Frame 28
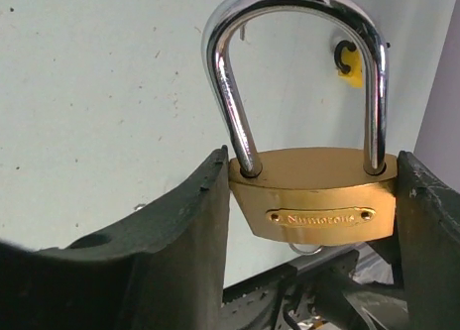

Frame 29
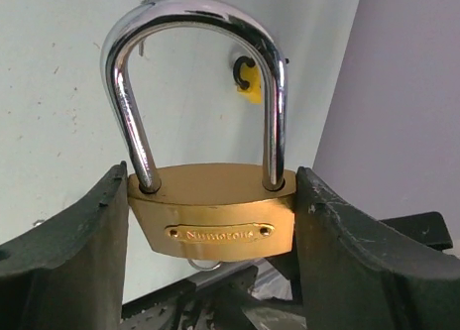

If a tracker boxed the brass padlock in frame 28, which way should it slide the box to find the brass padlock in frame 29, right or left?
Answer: Left
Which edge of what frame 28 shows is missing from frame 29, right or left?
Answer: Left
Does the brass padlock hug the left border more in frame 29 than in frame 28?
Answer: Yes
